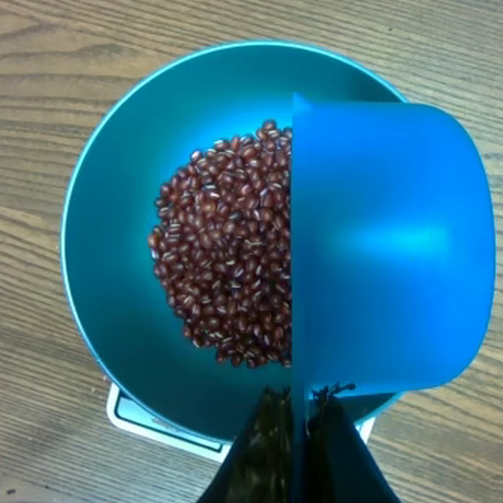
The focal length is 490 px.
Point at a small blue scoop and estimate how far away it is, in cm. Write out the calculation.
Position in the image: (414, 258)
Edges: (292, 245), (494, 245)
Apparent size = 494 - 292 = 202 px
Physical size ≈ 4.1 cm
Distance = focal length · physical size / apparent size = 490 · 4.1 / 202 = 9.9 cm
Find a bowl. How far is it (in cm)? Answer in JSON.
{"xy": [223, 89], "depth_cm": 22.6}
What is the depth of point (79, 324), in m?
0.20
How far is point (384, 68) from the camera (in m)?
0.30
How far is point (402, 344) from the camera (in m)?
0.10
